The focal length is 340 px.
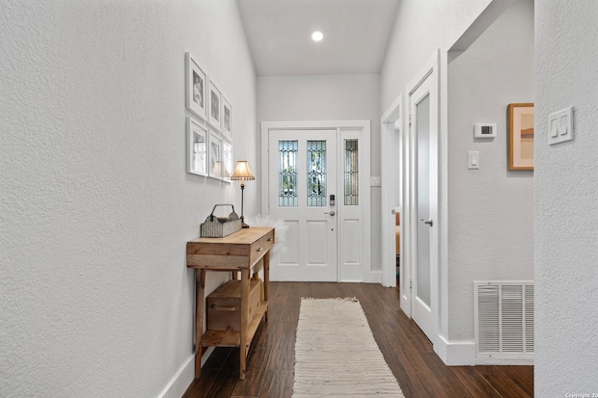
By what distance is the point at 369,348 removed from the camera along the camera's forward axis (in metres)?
2.43

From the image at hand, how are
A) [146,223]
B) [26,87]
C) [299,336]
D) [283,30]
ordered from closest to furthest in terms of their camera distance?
[26,87]
[146,223]
[299,336]
[283,30]

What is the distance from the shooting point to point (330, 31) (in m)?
3.81

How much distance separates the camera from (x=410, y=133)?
122 inches

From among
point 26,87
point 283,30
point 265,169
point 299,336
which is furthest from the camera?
point 265,169

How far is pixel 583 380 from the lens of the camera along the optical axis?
3.66 ft

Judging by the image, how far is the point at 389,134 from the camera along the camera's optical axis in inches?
168

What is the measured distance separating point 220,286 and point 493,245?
1926 mm

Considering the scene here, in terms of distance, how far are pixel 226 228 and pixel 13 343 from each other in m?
1.42

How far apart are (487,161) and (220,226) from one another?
1.79 meters

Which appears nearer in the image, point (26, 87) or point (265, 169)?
point (26, 87)

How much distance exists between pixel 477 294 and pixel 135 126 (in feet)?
7.24

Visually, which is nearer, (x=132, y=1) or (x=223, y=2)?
(x=132, y=1)

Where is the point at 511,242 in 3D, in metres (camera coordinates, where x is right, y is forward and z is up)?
(1.39, 2.23, -0.28)

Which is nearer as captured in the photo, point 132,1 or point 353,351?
point 132,1

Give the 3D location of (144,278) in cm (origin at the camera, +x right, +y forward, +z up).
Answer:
(-66, 146, -34)

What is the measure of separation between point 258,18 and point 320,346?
10.7 ft

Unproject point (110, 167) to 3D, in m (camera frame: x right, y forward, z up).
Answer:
(-0.67, 1.21, 0.11)

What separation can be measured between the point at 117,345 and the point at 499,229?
7.32 feet

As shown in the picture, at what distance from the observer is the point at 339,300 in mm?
3655

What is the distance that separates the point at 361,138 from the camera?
4.55 meters

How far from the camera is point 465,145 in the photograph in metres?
2.23

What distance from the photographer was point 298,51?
13.6 feet
